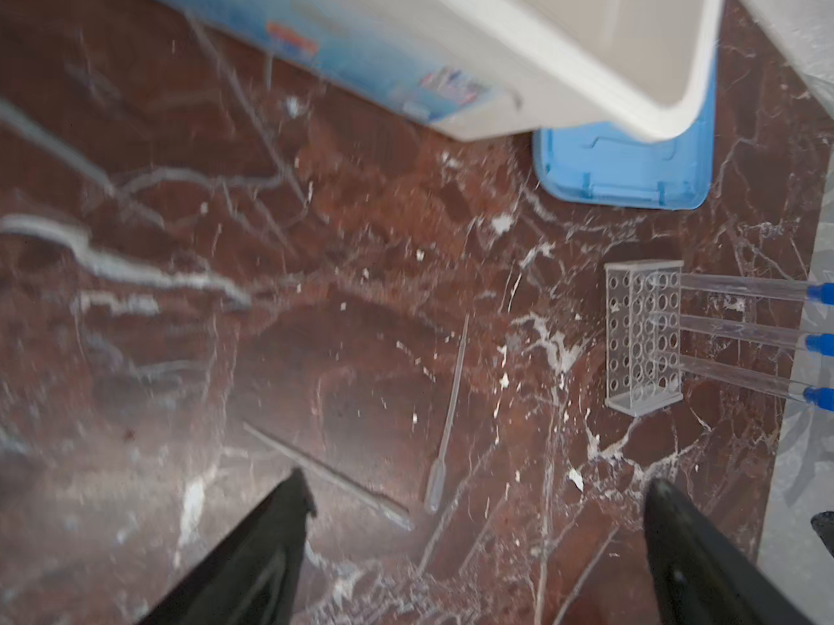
**Measured only along the gripper's pointing direction, how far away from the fingertips is the rack at (644, 334)? Roughly is fine.**
about 28 centimeters

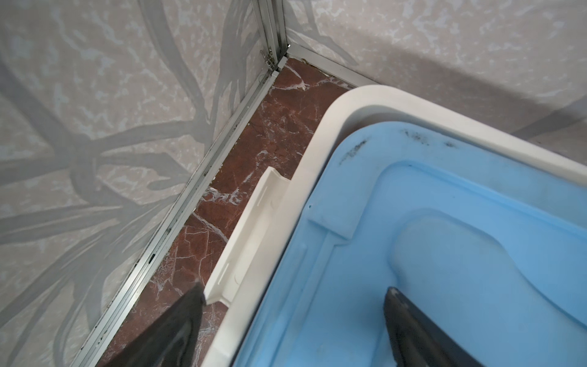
**Measured only along the gripper's pointing direction, how far away from the fingertips is the white tub at (320, 136)? Roughly is fine.**
about 7 centimeters

